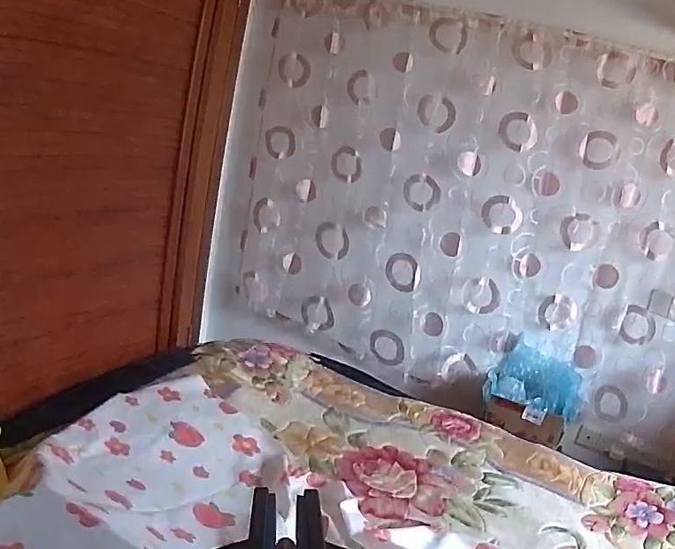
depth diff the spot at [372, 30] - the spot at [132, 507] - 4.3 ft
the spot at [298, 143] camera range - 7.3 ft
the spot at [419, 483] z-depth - 3.7 ft
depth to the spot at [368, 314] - 7.2 ft
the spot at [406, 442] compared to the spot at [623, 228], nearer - The spot at [406, 442]
